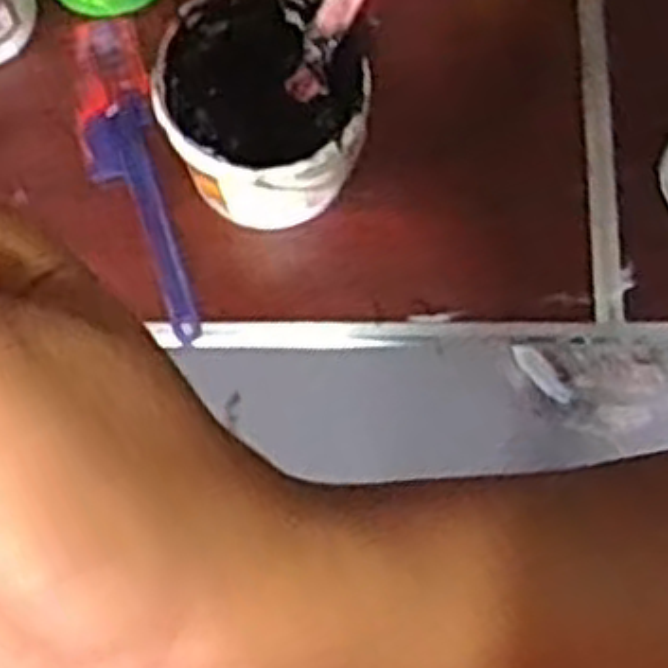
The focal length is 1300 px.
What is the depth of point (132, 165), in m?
0.879
